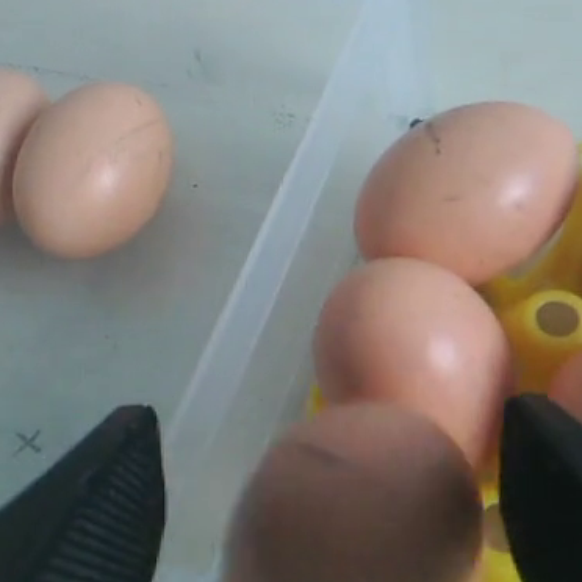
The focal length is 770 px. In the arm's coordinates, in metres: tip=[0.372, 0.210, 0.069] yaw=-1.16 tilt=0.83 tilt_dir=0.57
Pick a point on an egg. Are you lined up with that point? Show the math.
Egg: at (354, 524)
Spot straight below the gripper: (329, 458)
Offset right in the image ≈ 0.005 m
Offset up in the image ≈ -0.011 m
Image right, in the arm's axes = (cos(yaw), sin(yaw)) = (cos(-1.16), sin(-1.16)) = (0.399, -0.917)
Image up, in the arm's axes = (-sin(yaw), cos(yaw)) = (0.917, 0.399)
Move = offset right × image right + offset up × image up = 0.005 × (0.399, -0.917) + (-0.011) × (0.917, 0.399) = (-0.008, -0.009) m
Goal = tip + move = (0.372, 0.210) + (-0.008, -0.009) = (0.364, 0.201) m
Distance to move = √((-0.008)² + (-0.009)²) = 0.012 m
Lined up (within 0.02 m)? 0.012 < 0.02, so yes
